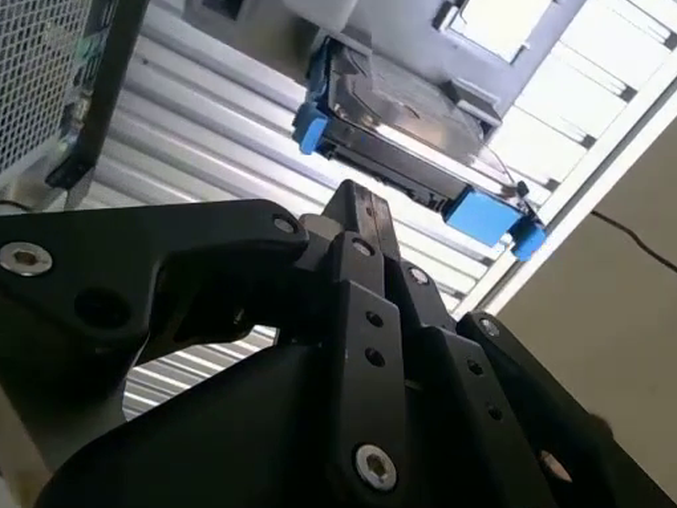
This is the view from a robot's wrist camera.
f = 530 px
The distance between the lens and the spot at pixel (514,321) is 153 cm.
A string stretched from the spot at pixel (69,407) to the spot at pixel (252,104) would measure 31 cm.
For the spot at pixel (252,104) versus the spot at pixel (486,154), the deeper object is the spot at pixel (252,104).
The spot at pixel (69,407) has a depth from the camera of 7 cm.
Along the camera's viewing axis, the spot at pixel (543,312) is 151 cm out.
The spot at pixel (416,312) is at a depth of 11 cm.
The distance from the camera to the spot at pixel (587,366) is 163 cm.
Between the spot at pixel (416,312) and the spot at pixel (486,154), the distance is 17 cm.
